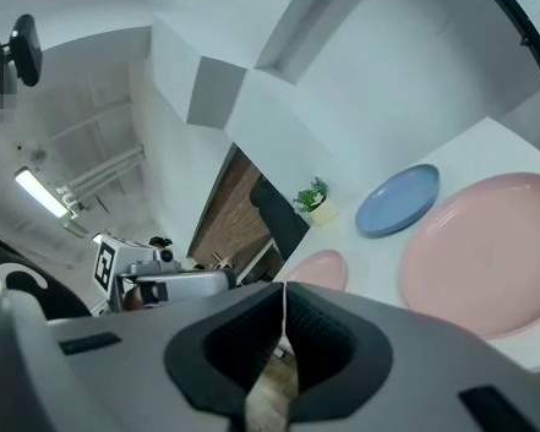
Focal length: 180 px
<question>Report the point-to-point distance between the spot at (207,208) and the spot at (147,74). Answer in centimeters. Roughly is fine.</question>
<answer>159</answer>
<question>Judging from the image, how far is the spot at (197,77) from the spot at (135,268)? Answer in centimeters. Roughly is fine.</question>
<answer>82</answer>
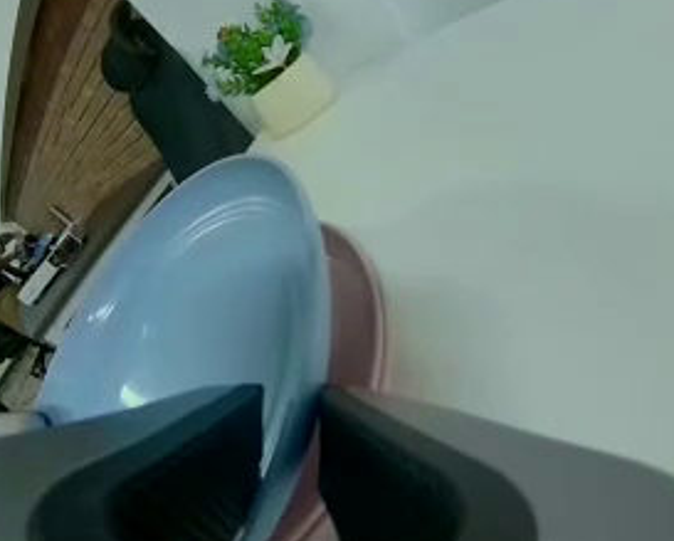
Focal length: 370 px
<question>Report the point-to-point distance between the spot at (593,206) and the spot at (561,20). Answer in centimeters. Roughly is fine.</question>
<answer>23</answer>
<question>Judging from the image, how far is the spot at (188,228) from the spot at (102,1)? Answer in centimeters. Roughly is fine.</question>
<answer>105</answer>
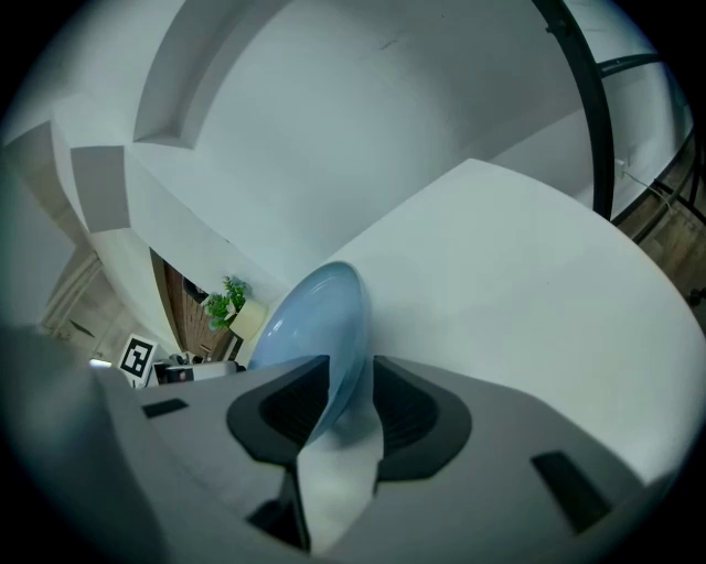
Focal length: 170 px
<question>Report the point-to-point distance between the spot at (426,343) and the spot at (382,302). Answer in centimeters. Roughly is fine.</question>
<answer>7</answer>
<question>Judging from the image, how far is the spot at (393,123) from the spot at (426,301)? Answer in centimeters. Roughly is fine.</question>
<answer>43</answer>
